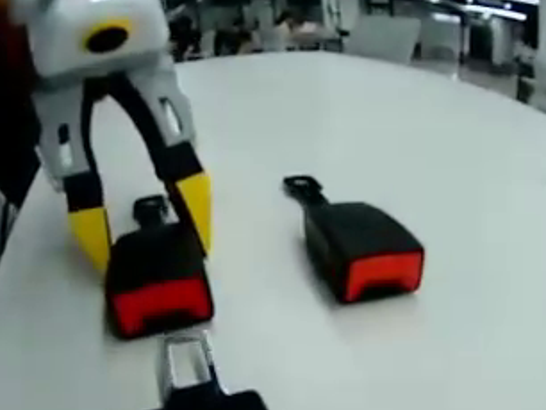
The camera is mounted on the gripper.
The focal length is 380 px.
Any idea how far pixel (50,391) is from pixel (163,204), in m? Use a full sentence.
The 3D distance between pixel (50,391) and pixel (163,204) comes to 0.173 metres.

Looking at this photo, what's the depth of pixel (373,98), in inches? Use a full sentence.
Along the camera's viewing axis, pixel (373,98) is 26.6 inches out.

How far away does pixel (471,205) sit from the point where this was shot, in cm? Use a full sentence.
The range from the camera to pixel (471,205) is 29.8 centimetres.

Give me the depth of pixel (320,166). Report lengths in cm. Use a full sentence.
Pixel (320,166) sits 35.9 centimetres from the camera.

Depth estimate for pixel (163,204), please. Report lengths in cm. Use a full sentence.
The z-distance from the camera to pixel (163,204) is 28.4 centimetres.

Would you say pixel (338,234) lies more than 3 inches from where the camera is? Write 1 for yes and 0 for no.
1

